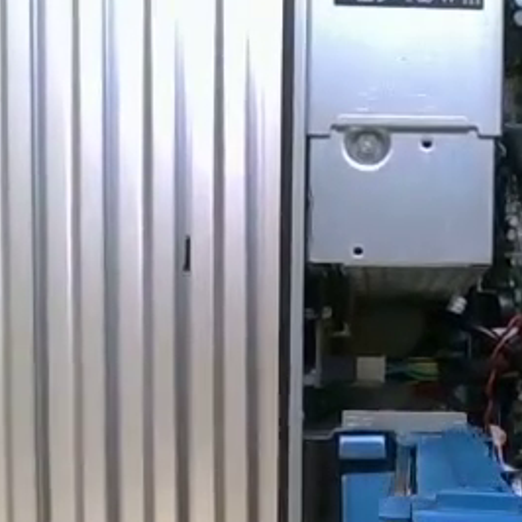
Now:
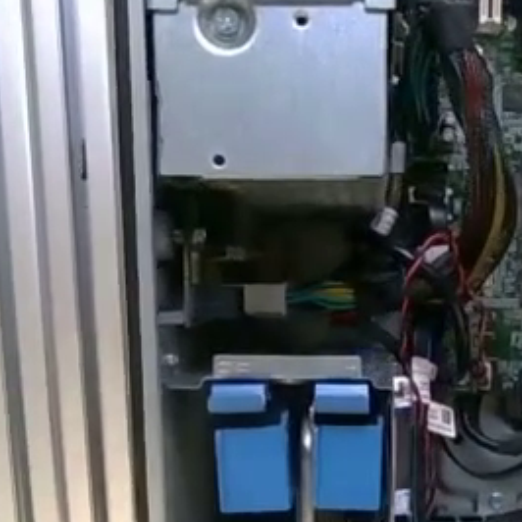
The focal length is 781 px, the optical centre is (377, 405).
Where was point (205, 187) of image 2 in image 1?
[338, 273]
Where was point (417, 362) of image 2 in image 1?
[492, 427]
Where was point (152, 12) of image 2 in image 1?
[310, 137]
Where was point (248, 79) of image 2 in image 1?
[383, 188]
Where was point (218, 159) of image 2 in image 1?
[357, 250]
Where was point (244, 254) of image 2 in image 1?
[349, 331]
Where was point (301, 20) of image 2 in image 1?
[426, 144]
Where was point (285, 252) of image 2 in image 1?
[370, 333]
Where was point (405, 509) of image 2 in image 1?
out of view
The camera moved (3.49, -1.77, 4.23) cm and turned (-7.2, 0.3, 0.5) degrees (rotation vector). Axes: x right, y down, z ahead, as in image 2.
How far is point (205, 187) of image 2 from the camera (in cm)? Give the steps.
Same point in image 1: (338, 273)
Lens distortion: small
With the camera's turn undone = (338, 273) rotated by (7.2, -0.3, -0.5) degrees = (331, 170)
Shift in x = 331 - 205 = 126 px
Pixels from centre = 331 - 377 = -46 px
Depth = (focal length · move right - pixels from centre · move ahead) / shift = (781 · 3.49 - (-46) · 4.23) / 126 = (2725.69 - (-194.58)) / 126 = 2920.27 / 126 = 23.2 cm
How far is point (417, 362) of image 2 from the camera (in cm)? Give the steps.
Same point in image 1: (492, 427)
Lens distortion: small
With the camera's turn undone = (492, 427) rotated by (7.2, -0.3, -0.5) degrees = (488, 328)
Shift in x = 488 - 417 = 71 px
Pixels from centre = 488 - 377 = 111 px
Depth = (focal length · move right - pixels from centre · move ahead) / shift = (781 · 3.49 - 111 · 4.23) / 71 = (2725.69 - 469.53) / 71 = 2256.16 / 71 = 31.8 cm
